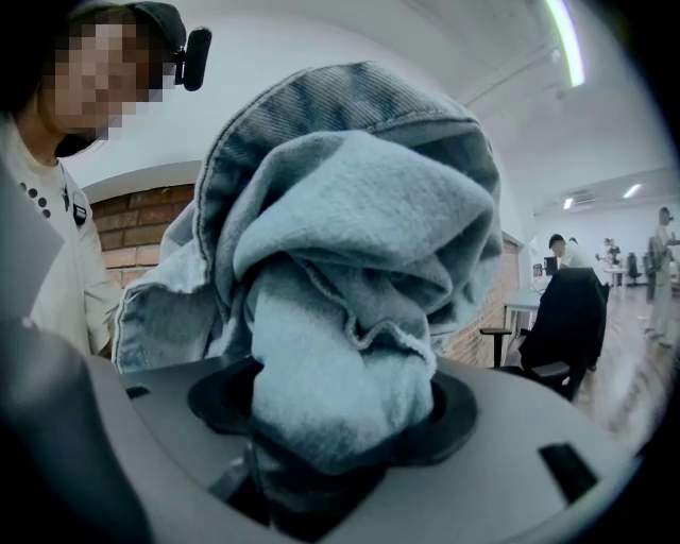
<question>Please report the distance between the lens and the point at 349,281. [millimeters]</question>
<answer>73 millimeters</answer>
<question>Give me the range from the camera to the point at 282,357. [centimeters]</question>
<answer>6.3 centimeters</answer>
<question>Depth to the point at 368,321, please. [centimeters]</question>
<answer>7.0 centimeters</answer>
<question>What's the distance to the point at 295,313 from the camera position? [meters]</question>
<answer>0.071 meters</answer>
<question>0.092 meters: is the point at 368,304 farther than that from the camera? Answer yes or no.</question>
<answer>no</answer>
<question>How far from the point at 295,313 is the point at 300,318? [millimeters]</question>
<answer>3 millimeters</answer>
